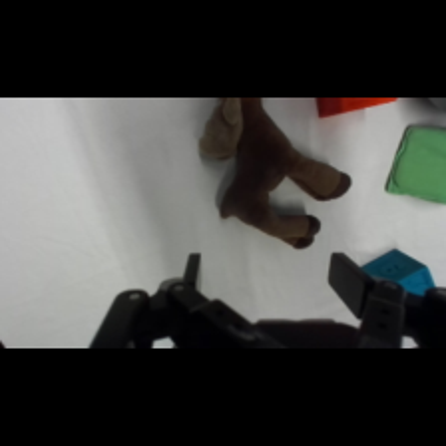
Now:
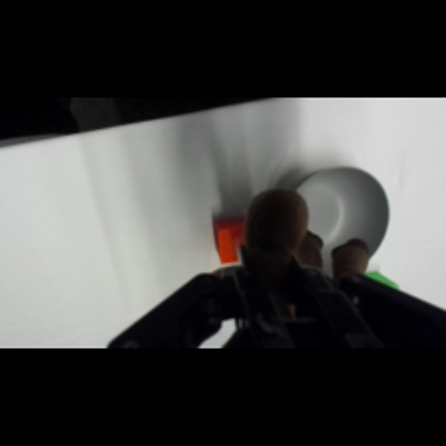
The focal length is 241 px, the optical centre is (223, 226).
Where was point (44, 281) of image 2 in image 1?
[90, 179]
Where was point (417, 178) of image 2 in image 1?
out of view
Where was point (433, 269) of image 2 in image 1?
out of view
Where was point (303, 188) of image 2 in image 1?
out of view
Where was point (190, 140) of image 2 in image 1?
out of view
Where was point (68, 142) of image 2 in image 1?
out of view
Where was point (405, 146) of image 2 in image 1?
out of view
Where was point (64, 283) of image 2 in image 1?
[115, 181]
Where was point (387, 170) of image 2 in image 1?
out of view
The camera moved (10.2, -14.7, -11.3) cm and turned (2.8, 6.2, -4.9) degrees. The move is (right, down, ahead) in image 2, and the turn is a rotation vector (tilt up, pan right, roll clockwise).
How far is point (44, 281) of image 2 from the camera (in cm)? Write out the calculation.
In image 1: (90, 179)
Lens distortion: small
With the camera's turn undone = (90, 179) rotated by (-2.8, -6.2, 4.9) degrees = (60, 175)
Shift in y = 175 - 281 = -106 px
Pixels from centre = 175 - 226 = -51 px
Depth = (focal length * move down - pixels from centre * move ahead) / shift = (241 * (-14.7) - (-51) * (-11.3)) / (-106) = (-3542.7 - 576.3) / (-106) = -4119 / (-106) = 38.9 cm
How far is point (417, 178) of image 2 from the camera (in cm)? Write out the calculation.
In image 1: out of view, so can't triangulate
Estimated depth ~ 42.6 cm
